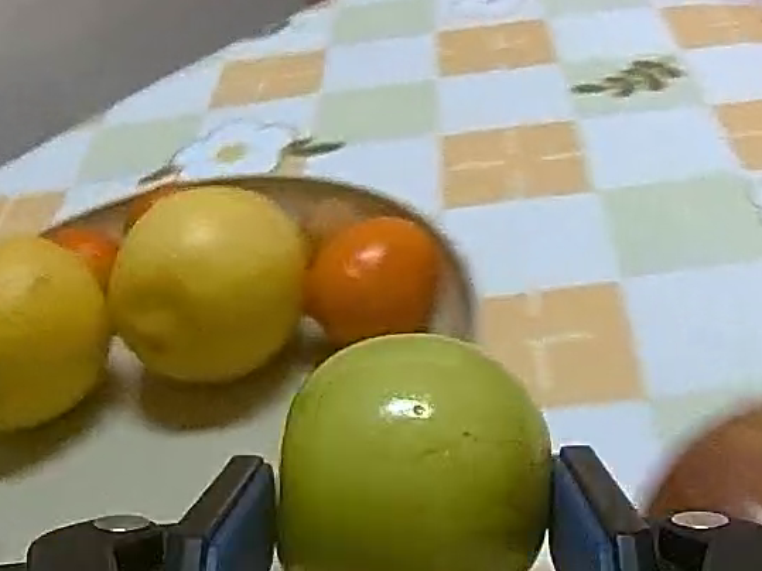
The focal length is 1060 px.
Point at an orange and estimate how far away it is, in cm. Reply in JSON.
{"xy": [376, 269], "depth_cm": 29.9}
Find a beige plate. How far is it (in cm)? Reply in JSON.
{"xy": [142, 448], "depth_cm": 29.6}
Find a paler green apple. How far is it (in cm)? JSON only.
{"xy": [416, 454], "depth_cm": 12.8}
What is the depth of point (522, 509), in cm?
13.3
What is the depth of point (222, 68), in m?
0.532
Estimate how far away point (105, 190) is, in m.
0.444
